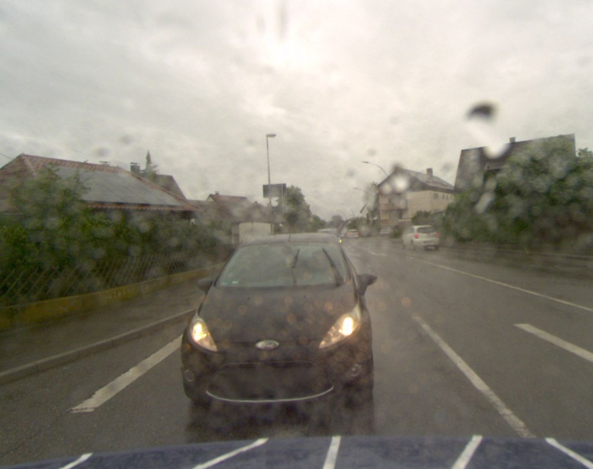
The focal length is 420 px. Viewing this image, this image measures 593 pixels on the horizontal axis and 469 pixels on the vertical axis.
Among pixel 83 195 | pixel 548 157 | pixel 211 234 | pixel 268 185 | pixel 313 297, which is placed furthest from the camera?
pixel 268 185

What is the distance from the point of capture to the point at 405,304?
8.41 meters

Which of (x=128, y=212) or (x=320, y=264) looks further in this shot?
(x=128, y=212)

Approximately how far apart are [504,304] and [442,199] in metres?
64.7

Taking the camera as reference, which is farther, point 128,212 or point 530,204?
point 530,204

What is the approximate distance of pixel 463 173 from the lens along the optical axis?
127 feet

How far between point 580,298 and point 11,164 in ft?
69.9

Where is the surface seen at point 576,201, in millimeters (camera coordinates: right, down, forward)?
(13483, -1564, 18609)

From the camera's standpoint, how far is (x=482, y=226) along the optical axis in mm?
24963

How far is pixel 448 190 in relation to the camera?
7128 centimetres

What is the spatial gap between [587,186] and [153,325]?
19818 millimetres

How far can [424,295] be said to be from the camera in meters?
9.41

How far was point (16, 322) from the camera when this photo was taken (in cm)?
718

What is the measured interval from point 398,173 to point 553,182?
5066cm

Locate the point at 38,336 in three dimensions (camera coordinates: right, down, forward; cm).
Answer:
(-413, 165, 728)

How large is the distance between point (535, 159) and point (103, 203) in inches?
780

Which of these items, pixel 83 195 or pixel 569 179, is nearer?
pixel 83 195

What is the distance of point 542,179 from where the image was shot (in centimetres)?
1885

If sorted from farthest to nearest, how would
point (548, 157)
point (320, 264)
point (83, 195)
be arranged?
point (548, 157) → point (83, 195) → point (320, 264)

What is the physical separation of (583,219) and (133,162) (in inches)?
1879

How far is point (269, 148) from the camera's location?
93.6 feet

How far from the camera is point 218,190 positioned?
7766cm

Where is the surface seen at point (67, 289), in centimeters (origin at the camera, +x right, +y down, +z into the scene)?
(-424, 102, 838)
